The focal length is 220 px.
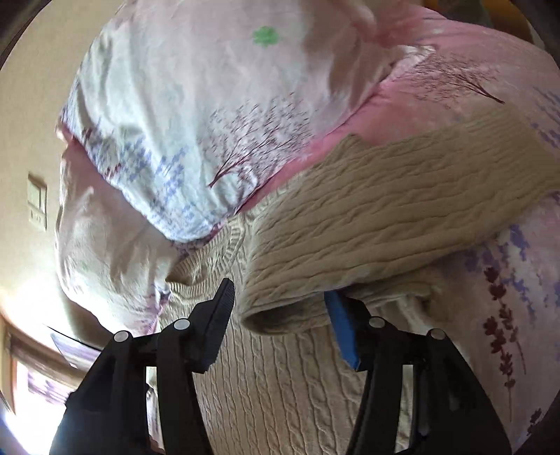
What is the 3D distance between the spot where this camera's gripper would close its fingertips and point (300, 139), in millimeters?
155

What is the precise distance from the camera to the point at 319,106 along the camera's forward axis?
18.6 cm

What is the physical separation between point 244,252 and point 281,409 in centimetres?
17.7

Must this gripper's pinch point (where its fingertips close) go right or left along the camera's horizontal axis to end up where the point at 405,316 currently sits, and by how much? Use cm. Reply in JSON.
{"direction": "right", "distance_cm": 7.0}

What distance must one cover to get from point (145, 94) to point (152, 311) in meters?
0.451

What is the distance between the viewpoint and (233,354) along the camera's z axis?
0.195 meters

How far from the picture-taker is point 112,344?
5.5cm

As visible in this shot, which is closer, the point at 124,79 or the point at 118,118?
the point at 124,79

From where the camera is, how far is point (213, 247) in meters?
0.324

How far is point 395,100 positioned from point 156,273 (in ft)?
1.464

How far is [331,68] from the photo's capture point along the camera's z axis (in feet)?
0.529

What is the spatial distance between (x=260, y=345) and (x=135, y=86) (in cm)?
30.6

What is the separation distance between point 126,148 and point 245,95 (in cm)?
17.5

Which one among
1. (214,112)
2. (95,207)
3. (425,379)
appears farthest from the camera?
(95,207)

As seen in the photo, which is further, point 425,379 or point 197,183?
point 197,183

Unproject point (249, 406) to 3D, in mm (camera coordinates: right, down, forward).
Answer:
(-28, 167, 148)

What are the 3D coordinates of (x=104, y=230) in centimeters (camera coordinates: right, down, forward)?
(-30.4, 0.5, 28.3)

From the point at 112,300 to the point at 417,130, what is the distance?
57.7 centimetres

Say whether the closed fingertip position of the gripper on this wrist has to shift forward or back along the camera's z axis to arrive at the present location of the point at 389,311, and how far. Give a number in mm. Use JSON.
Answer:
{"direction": "back", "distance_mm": 22}

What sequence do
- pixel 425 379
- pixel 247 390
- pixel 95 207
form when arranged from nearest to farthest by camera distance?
1. pixel 425 379
2. pixel 247 390
3. pixel 95 207

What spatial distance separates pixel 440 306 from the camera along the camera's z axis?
8.5 cm

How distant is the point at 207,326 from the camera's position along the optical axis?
3.03 inches

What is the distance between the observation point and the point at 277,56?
151 mm

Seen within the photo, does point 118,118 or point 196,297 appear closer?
point 118,118

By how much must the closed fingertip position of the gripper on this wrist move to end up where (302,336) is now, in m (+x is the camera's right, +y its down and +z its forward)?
(0.016, 0.046, 0.018)

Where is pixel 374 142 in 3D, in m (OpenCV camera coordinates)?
(0.088, -0.079, 0.177)

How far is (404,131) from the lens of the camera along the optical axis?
154 millimetres
